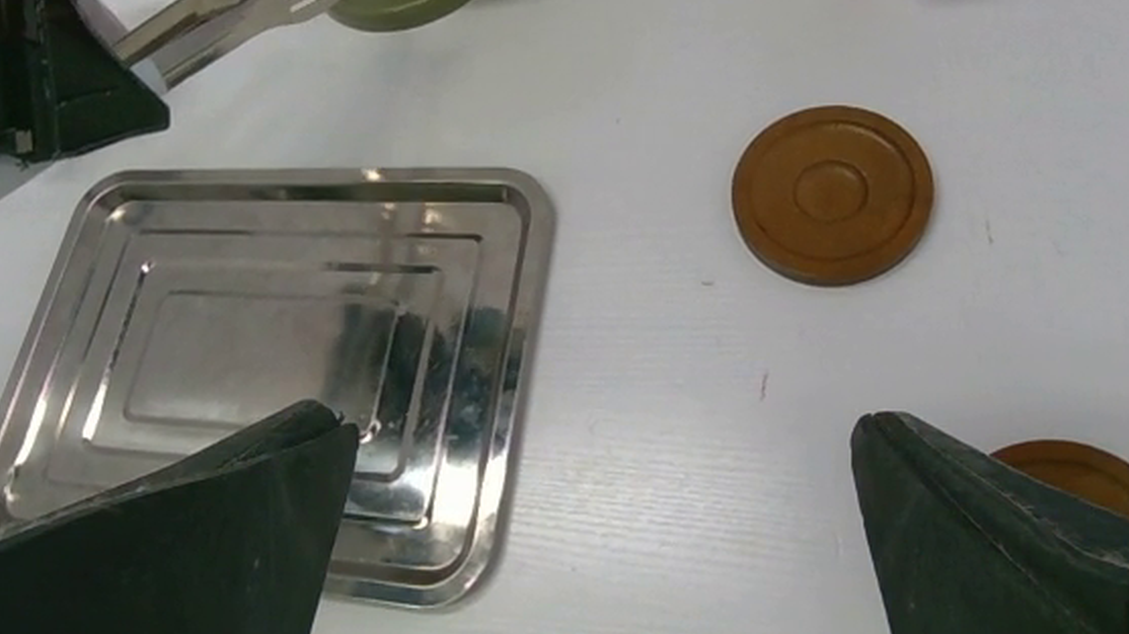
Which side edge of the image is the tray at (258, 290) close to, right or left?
left
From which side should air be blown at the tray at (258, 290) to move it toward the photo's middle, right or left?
left
